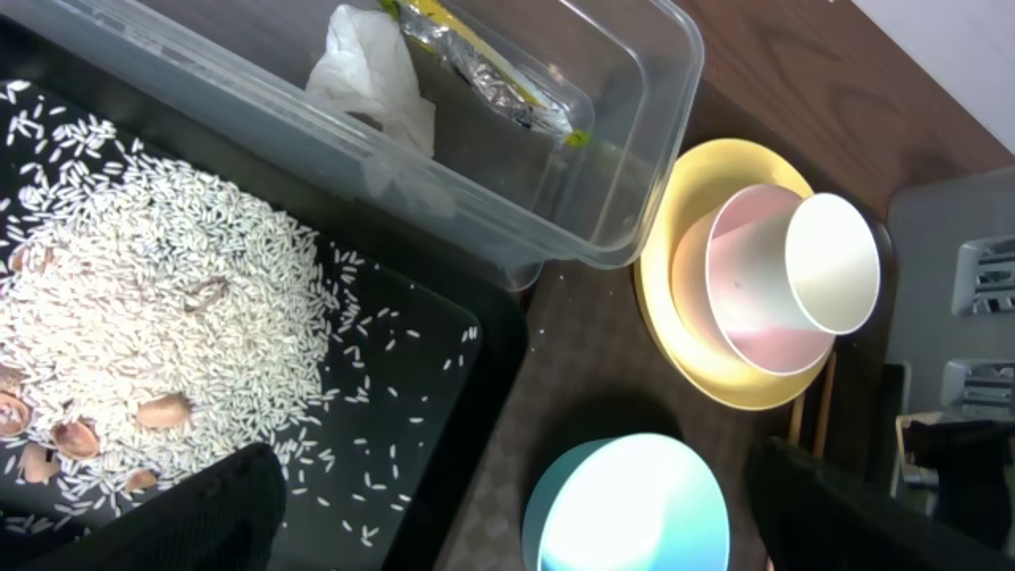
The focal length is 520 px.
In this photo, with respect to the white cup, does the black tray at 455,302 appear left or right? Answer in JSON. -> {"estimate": "left"}
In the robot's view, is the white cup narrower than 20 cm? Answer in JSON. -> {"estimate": true}
